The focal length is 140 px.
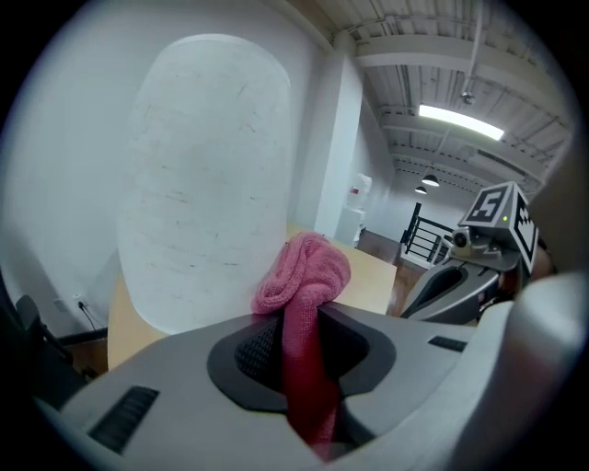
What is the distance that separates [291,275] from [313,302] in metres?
0.026

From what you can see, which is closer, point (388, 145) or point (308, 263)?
point (308, 263)

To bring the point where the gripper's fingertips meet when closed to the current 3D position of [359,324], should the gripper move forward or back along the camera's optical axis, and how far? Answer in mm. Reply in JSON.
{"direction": "back", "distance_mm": 46}

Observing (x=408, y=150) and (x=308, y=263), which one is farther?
(x=408, y=150)

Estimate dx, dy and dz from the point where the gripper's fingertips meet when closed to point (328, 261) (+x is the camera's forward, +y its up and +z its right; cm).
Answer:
(0.0, 2.9, 1.9)

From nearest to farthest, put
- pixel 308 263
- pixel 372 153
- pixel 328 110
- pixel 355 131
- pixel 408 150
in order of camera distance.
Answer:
pixel 308 263 → pixel 328 110 → pixel 355 131 → pixel 372 153 → pixel 408 150

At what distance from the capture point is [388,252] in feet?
9.772

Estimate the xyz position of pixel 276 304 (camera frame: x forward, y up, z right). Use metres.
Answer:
(0.093, -0.053, -0.014)

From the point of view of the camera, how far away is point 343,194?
64.63 inches

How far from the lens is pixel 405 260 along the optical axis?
2.653 meters

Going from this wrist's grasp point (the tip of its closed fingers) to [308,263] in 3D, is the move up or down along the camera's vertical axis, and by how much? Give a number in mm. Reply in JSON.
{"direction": "up", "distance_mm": 29}

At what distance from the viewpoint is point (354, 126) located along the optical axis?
1.294 m

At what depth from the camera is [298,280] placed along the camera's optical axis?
10.0cm

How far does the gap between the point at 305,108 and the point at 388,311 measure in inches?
90.47

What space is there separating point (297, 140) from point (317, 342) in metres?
1.392

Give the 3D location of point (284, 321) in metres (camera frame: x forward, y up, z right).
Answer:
(0.091, -0.066, -0.008)

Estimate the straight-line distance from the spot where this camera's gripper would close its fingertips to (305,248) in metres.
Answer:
0.040

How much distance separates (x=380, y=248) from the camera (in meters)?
3.131

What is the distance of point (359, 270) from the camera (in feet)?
1.839

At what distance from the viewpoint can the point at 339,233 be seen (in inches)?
76.71

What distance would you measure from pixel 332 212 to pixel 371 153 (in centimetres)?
219.4

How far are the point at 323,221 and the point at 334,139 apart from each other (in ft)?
2.711

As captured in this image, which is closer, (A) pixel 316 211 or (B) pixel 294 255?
(B) pixel 294 255

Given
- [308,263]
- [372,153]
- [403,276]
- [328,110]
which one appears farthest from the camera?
[372,153]

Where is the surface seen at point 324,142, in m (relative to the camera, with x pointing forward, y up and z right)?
(1.126, 0.830, 0.265)

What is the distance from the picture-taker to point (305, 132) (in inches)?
45.24

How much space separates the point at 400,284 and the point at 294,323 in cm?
248.6
